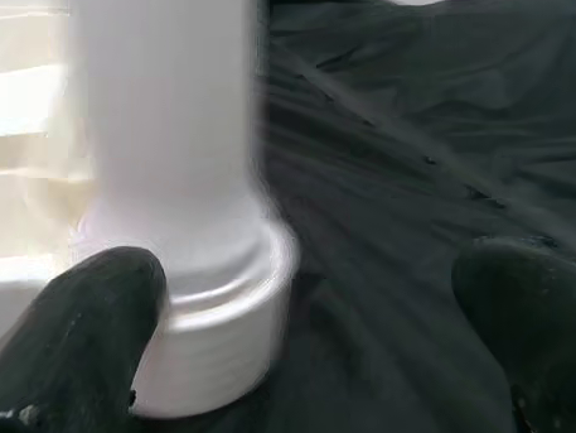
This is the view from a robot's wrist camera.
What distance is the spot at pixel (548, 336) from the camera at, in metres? The spot at pixel (548, 336) sits about 0.074 m away.
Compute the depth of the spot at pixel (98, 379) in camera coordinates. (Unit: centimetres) It's roughly 6.6 cm from the lens.
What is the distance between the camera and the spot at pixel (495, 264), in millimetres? Maybe 87 mm.
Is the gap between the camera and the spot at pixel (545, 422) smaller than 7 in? Yes.
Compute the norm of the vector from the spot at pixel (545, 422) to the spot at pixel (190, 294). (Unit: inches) Approximately 2.7 in.
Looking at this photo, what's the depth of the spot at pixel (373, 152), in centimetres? Roughly 30.4 cm.
